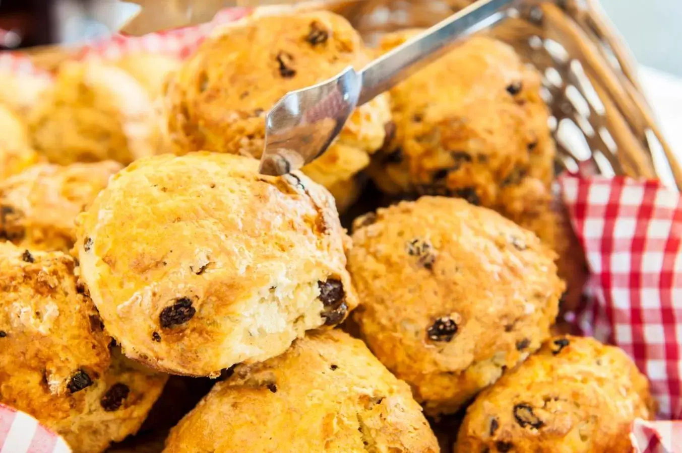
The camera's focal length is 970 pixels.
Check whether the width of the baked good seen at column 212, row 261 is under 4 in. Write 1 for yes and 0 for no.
1

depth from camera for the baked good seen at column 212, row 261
Roughly 0.246 m from the viewpoint.

